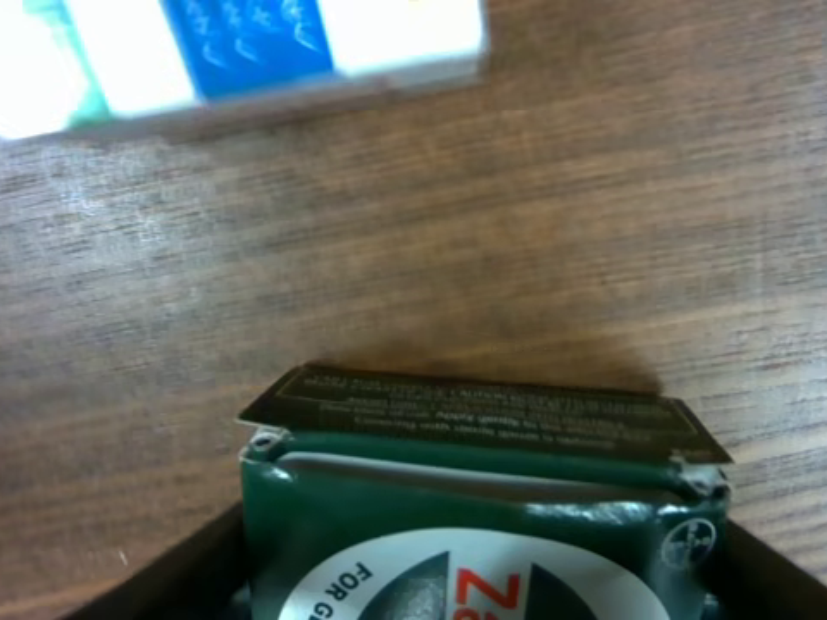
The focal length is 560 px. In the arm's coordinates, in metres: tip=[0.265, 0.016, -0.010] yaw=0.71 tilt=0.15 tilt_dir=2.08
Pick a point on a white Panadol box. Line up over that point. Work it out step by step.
White Panadol box: pixel (80, 62)
Where the gripper would land: (484, 498)
Gap right in the picture ≈ -0.041 m
Gap up in the picture ≈ 0.068 m
Picture right, in the arm's axes = (cos(yaw), sin(yaw)) = (cos(0.71), sin(0.71)) = (0.758, 0.652)
Picture up, in the arm's axes = (-sin(yaw), cos(yaw)) = (-0.652, 0.758)
Move = gap right × picture right + gap up × picture up = -0.041 × (0.758, 0.652) + 0.068 × (-0.652, 0.758) = (-0.075, 0.025) m
New position = tip + move = (0.265, 0.016) + (-0.075, 0.025) = (0.190, 0.041) m
Distance to move = √((-0.075)² + 0.025²) = 0.079 m
Lined up before the move (within 0.02 m)? 0.079 ≥ 0.02, so no
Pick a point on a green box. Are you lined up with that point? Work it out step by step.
Green box: pixel (462, 500)
Where the gripper would land: (484, 498)
Gap right in the picture ≈ -0.004 m
Gap up in the picture ≈ 0.020 m
Picture right, in the arm's axes = (cos(yaw), sin(yaw)) = (cos(0.71), sin(0.71)) = (0.758, 0.652)
Picture up, in the arm's axes = (-sin(yaw), cos(yaw)) = (-0.652, 0.758)
Move = gap right × picture right + gap up × picture up = -0.004 × (0.758, 0.652) + 0.020 × (-0.652, 0.758) = (-0.016, 0.013) m
New position = tip + move = (0.265, 0.016) + (-0.016, 0.013) = (0.249, 0.029) m
Distance to move = √((-0.016)² + 0.013²) = 0.021 m
Lined up (within 0.02 m)? 0.021 ≥ 0.02, so no
